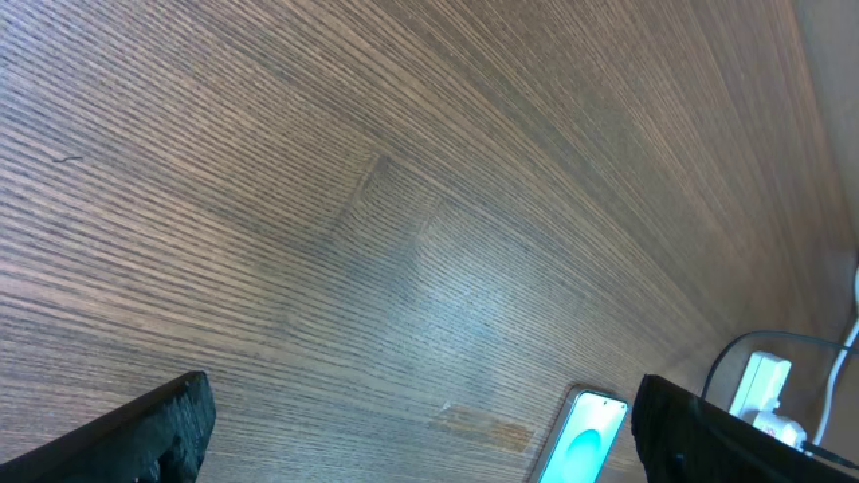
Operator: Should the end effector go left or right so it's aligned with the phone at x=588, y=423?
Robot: right
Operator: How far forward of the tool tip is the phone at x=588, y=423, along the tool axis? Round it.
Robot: 14 cm
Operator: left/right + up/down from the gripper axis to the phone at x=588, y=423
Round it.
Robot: right by 11 cm, down by 17 cm
